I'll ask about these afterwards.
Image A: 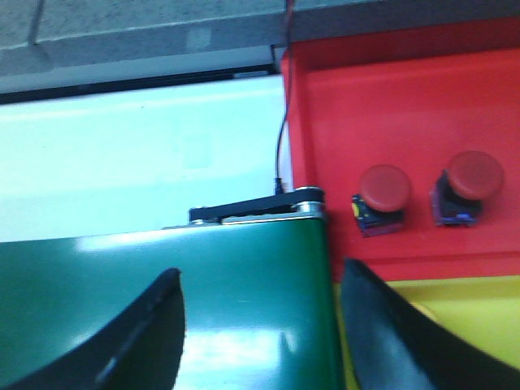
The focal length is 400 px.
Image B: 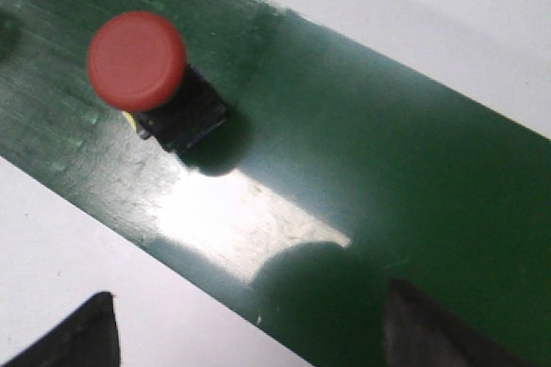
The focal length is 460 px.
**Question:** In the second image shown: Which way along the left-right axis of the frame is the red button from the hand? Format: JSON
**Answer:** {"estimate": "left"}

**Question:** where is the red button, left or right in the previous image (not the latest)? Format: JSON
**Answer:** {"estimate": "right"}

